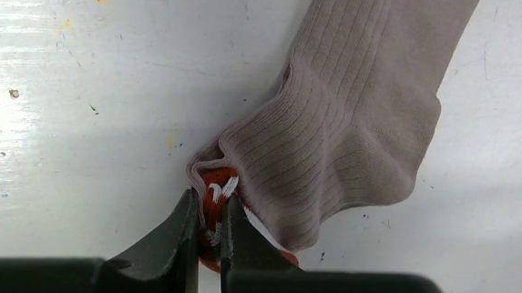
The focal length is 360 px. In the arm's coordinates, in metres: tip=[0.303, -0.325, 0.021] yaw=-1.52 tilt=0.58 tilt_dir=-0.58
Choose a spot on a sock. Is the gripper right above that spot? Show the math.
Sock: at (338, 142)
Spot straight below the gripper: (215, 200)
Gap right in the image ≈ 0.064 m
Gap up in the image ≈ 0.015 m
Image right, in the arm's axes = (cos(yaw), sin(yaw)) = (cos(-1.52), sin(-1.52)) = (0.051, -0.999)
Image up, in the arm's axes = (-sin(yaw), cos(yaw)) = (0.999, 0.051)
Move = gap right × image right + gap up × image up = 0.064 × (0.051, -0.999) + 0.015 × (0.999, 0.051) = (0.018, -0.063) m
Goal = tip + move = (0.303, -0.325) + (0.018, -0.063) = (0.321, -0.388) m
Distance to move = √(0.018² + (-0.063)²) = 0.066 m
Lined up (within 0.02 m)? 0.066 ≥ 0.02, so no
